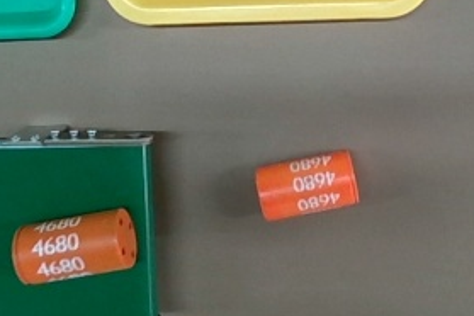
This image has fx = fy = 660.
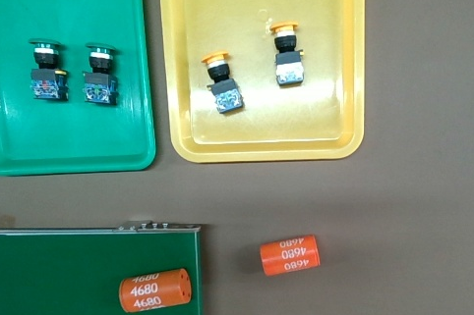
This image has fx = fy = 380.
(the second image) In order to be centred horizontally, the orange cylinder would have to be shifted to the right.
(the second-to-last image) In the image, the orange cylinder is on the left.
